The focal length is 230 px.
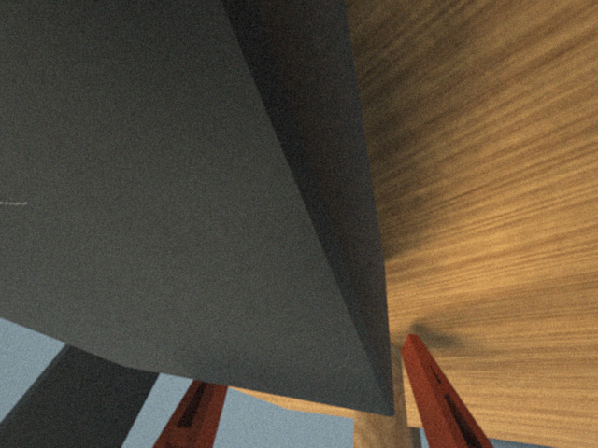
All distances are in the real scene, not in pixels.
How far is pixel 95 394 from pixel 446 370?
1.33 meters

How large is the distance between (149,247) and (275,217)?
1.3 centimetres

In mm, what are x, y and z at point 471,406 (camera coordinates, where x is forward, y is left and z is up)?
(202, -150, -159)

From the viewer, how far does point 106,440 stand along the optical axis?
907 millimetres

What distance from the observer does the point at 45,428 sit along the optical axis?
815 mm

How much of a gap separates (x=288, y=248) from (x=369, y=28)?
46 mm

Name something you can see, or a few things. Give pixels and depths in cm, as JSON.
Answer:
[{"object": "cylinder", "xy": [381, 426], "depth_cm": 11.1}]

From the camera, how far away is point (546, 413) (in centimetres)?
17.7

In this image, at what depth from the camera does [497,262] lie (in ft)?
0.25

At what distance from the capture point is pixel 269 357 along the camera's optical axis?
37 millimetres

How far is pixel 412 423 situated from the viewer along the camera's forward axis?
0.32 m

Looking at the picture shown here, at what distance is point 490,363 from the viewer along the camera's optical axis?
0.431 feet

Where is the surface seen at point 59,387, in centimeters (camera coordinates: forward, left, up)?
(87.0, 89.5, -61.3)

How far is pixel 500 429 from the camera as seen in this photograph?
245mm

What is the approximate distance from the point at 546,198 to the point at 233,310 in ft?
0.25
